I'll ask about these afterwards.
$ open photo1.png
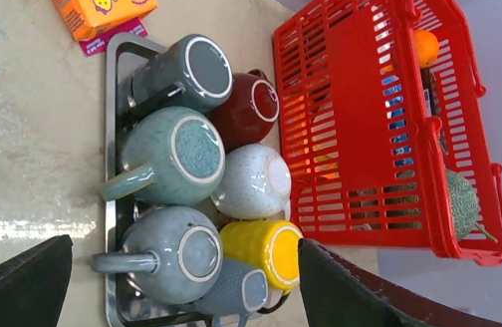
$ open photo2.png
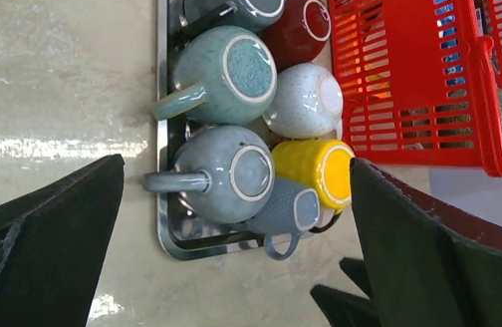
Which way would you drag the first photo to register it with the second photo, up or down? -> Up.
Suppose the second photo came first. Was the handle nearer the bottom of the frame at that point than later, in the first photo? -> No.
